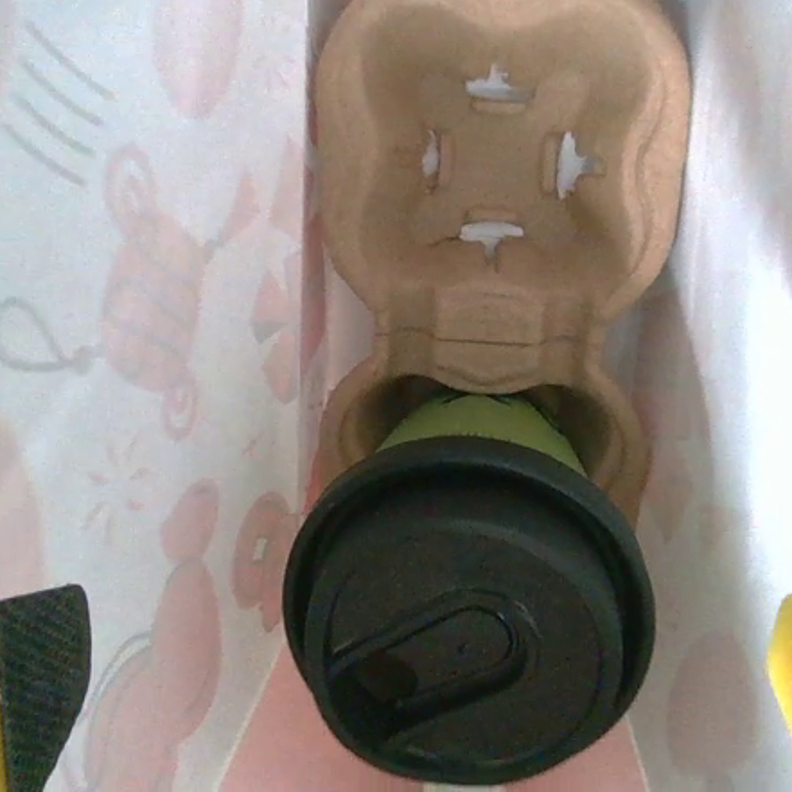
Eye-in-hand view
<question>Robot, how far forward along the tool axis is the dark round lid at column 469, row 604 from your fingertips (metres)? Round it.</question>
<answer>Close to 0.04 m.</answer>
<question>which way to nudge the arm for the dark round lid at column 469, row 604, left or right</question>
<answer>Should be right.</answer>
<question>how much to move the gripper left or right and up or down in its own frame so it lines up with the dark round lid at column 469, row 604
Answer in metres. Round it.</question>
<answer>Go 0.01 m to the right and 0.04 m down.</answer>
